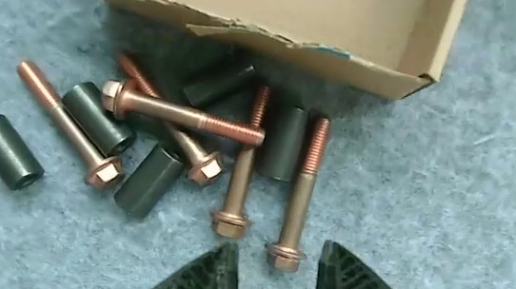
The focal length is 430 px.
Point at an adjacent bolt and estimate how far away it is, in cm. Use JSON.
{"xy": [119, 98], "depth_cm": 19.5}
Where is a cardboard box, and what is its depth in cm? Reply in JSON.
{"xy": [365, 16], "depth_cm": 20.8}
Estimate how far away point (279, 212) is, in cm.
21.5
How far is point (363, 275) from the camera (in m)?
0.113
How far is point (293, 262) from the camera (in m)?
0.204
